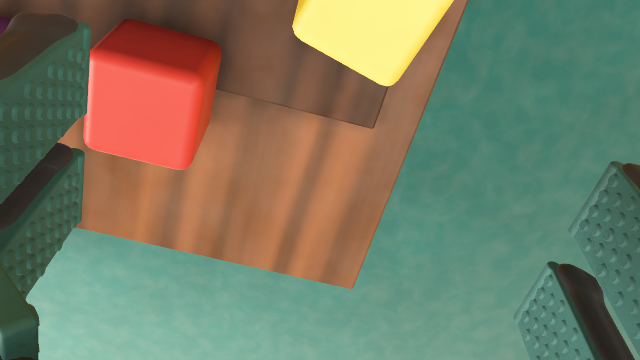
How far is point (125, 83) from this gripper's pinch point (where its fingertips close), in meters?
0.219

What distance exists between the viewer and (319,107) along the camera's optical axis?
15.14 inches

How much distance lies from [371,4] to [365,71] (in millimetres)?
36

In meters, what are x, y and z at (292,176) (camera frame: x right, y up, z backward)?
(-0.020, 0.003, -0.424)

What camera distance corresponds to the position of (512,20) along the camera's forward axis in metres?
1.097

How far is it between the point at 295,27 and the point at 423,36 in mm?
66

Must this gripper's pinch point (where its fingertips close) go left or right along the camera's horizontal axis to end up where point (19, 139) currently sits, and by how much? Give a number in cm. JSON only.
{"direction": "left", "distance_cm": 5.2}

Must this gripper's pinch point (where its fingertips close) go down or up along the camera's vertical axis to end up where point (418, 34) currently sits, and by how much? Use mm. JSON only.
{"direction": "up", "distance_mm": 76}

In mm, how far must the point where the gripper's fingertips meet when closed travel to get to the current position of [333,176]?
287

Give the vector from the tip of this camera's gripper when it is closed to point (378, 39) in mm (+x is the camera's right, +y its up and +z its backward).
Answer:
(27, 74, -164)

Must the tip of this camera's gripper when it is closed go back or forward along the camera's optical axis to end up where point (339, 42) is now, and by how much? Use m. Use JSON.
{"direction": "forward", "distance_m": 0.165}

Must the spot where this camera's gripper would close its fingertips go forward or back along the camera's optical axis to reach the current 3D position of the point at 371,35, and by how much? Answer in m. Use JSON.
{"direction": "forward", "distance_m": 0.163}

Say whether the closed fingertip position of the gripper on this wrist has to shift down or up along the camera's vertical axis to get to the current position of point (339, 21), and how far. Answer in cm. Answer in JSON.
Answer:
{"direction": "up", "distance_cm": 8.2}

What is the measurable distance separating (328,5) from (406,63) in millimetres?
51

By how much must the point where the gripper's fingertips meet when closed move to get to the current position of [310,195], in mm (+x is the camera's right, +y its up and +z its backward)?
(-10, -9, -296)

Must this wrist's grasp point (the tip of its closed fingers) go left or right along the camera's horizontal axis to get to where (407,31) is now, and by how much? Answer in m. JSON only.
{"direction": "right", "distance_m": 0.041}

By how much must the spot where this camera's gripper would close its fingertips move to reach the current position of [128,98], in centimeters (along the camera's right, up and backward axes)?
(-10.8, 4.7, -18.7)

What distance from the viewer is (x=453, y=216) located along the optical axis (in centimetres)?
134.6

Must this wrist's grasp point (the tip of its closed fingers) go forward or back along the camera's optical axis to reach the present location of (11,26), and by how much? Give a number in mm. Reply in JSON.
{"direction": "back", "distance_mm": 29}

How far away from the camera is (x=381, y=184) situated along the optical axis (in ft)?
1.393
